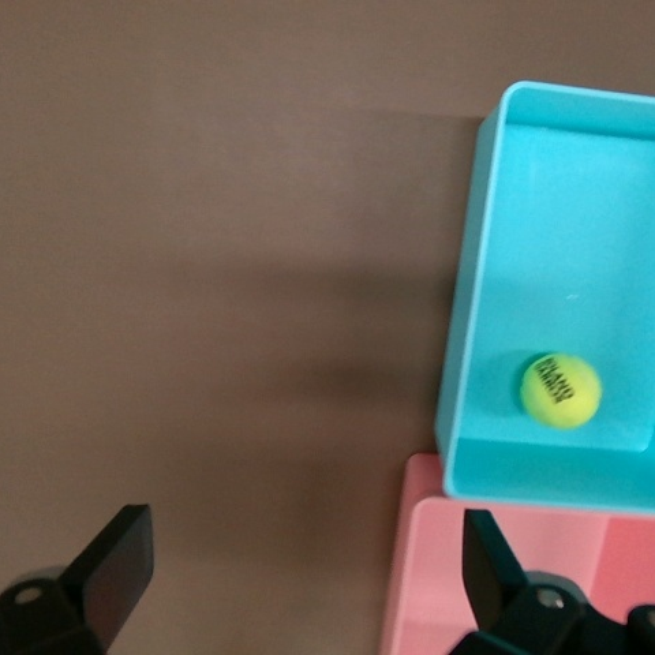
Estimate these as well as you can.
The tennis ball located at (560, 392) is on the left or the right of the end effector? right
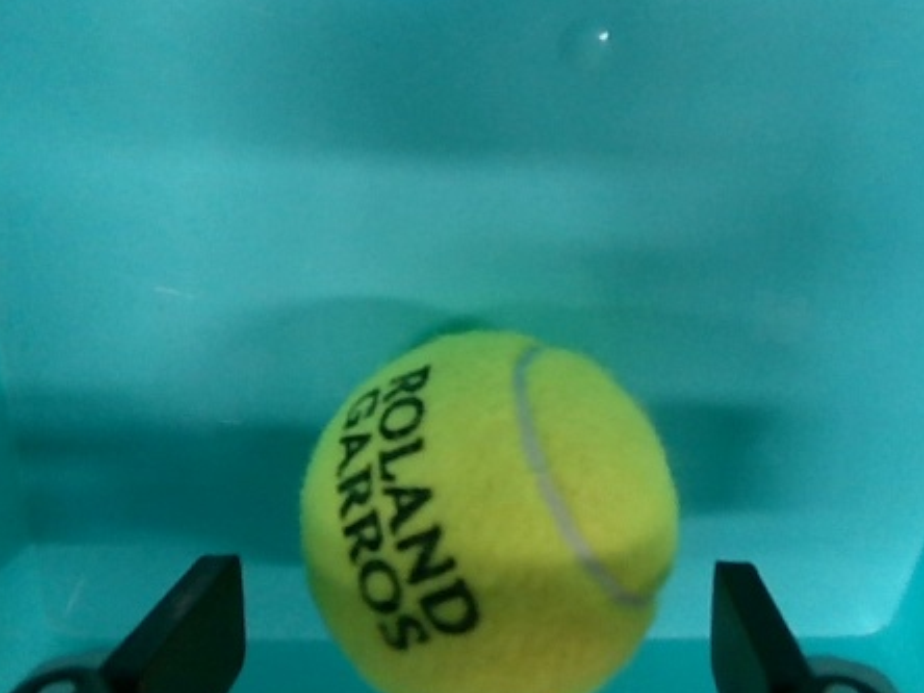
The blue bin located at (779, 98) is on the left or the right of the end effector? right
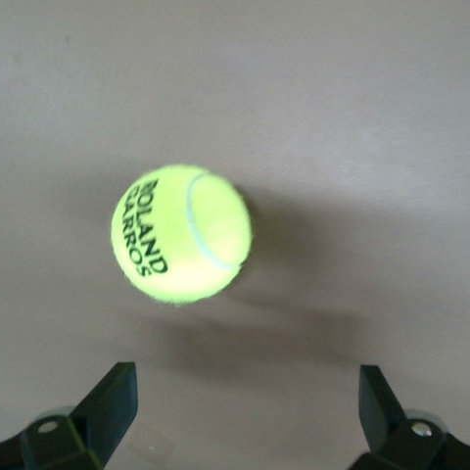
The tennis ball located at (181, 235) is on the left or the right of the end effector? left
